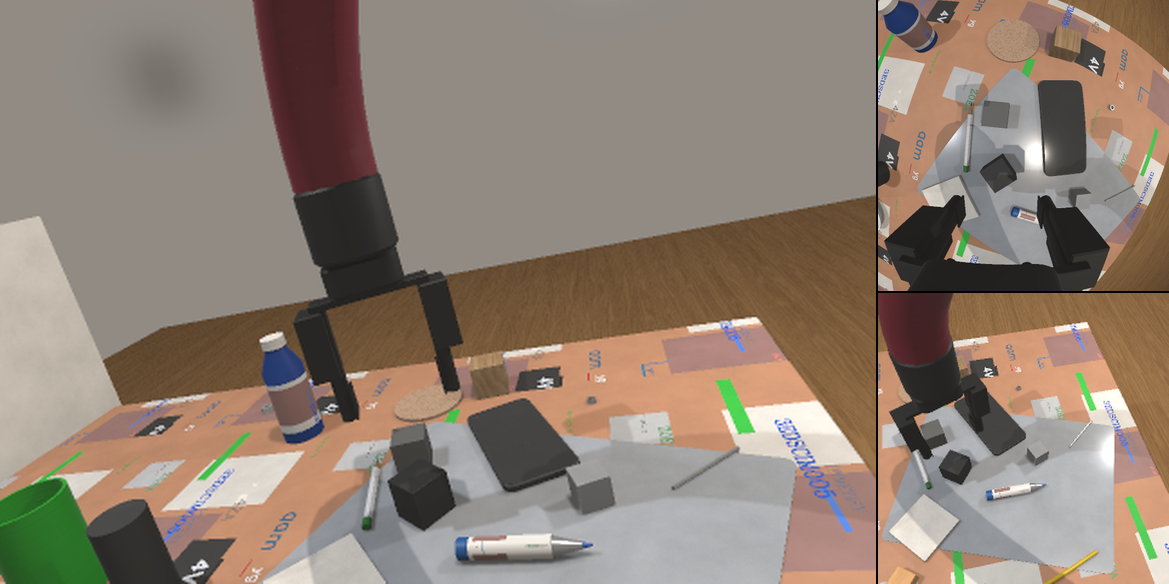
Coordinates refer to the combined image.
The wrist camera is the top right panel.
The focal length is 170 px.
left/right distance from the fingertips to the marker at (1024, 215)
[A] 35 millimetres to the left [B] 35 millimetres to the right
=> [B]
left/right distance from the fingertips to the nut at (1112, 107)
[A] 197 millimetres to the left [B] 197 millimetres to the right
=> [B]
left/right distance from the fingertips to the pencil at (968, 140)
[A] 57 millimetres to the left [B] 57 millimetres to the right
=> [A]
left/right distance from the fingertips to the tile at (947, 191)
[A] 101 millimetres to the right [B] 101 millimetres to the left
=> [B]
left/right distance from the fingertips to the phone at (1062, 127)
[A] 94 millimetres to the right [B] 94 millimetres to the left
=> [A]
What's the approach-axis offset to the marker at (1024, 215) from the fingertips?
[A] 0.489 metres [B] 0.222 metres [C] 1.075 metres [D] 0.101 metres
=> [D]
